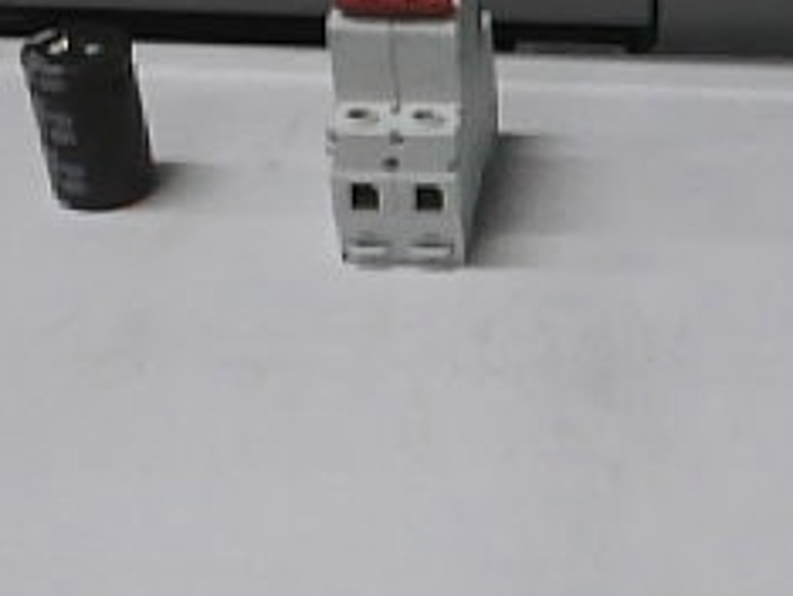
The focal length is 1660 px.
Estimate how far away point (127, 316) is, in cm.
45.0
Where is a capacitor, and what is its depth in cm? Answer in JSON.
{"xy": [79, 66], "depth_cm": 46.8}
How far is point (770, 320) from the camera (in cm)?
44.8
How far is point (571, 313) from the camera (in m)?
0.451
